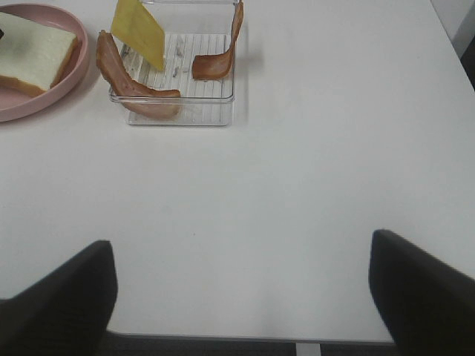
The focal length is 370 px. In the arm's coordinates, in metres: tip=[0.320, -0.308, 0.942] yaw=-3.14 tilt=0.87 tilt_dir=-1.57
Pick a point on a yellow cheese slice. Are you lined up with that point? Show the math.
Yellow cheese slice: at (134, 26)
Going straight down, the gripper lands at: (229, 327)
Gap right in the image ≈ -0.116 m
Gap up in the image ≈ 0.334 m
Image right, in the arm's axes = (cos(yaw), sin(yaw)) = (cos(-3.14), sin(-3.14)) = (-1.000, -0.002)
Image up, in the arm's axes = (-sin(yaw), cos(yaw)) = (0.002, -1.000)
Move = gap right · image right + gap up · image up = -0.116 · (-1.000, -0.002) + 0.334 · (0.002, -1.000) = (0.117, -0.334) m
Goal = tip + move = (0.320, -0.308) + (0.117, -0.334) = (0.437, -0.642) m
Distance to move = √(0.117² + (-0.334)²) = 0.354 m
Lined up (within 0.02 m)? 0.354 ≥ 0.02, so no
